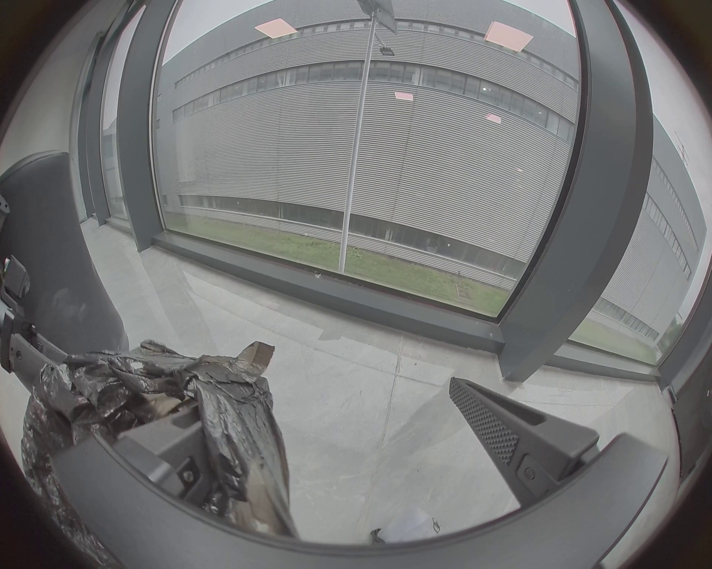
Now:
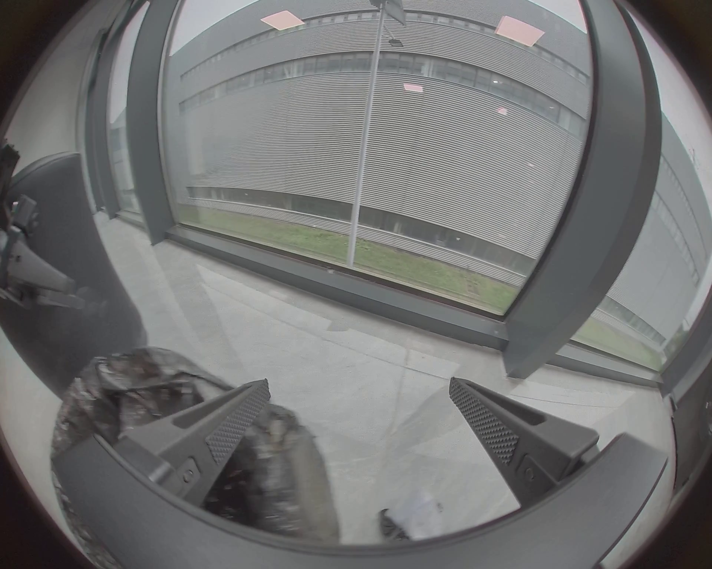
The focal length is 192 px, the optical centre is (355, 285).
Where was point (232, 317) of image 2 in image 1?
[217, 323]
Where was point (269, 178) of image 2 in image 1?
[259, 185]
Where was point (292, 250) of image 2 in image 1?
[281, 257]
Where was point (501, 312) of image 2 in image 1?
[494, 315]
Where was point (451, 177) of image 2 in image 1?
[440, 183]
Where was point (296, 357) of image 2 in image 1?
[281, 365]
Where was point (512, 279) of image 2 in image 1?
[503, 283]
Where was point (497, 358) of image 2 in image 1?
[492, 362]
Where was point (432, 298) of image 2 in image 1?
[423, 306]
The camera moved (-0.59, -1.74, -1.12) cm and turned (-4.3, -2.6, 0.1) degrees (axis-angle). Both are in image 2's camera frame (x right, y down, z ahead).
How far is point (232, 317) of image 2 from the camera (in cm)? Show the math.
Match in image 1: (217, 323)
Lens distortion: too large to triangulate
Estimated depth ~ 41.7 cm
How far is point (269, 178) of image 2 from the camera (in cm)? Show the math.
Match in image 1: (259, 185)
Lens distortion: too large to triangulate
Estimated depth ~ 47.2 cm
